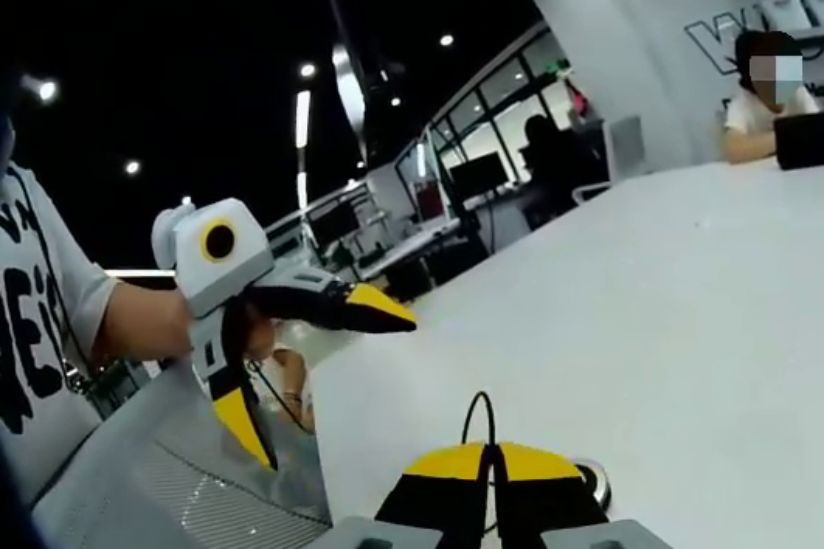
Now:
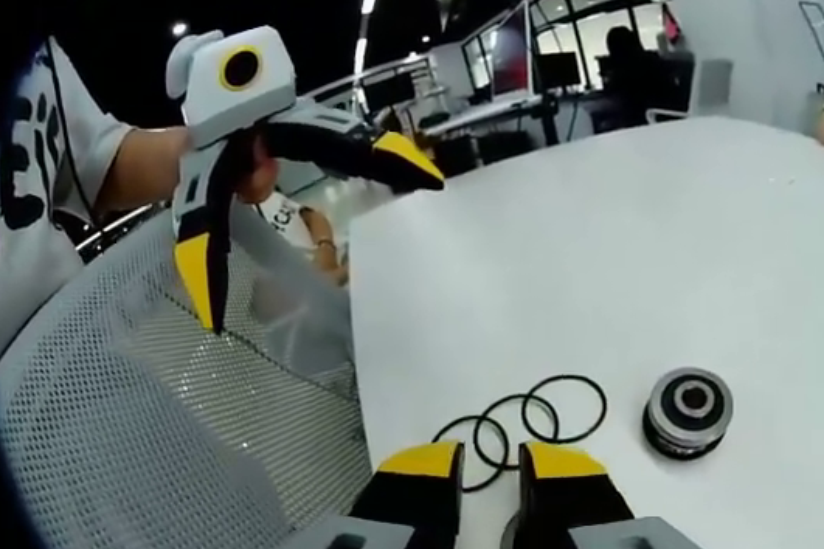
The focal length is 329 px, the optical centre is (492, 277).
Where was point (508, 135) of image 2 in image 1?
[454, 249]
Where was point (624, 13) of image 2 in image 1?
[535, 98]
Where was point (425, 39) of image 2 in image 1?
[360, 165]
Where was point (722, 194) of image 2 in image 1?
[626, 270]
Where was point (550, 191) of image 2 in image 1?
[473, 315]
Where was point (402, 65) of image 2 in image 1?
[343, 194]
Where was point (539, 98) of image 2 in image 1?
[457, 221]
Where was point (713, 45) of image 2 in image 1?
[618, 105]
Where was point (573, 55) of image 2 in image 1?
[496, 154]
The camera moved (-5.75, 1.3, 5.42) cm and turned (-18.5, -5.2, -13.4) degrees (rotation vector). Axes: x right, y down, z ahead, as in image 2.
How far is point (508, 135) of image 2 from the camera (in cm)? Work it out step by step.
Same point in image 1: (454, 249)
Lens distortion: too large to triangulate
Estimated depth ≈ 223.1 cm
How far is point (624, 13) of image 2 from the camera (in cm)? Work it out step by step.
Same point in image 1: (535, 98)
Lens distortion: too large to triangulate
Estimated depth ≈ 244.1 cm
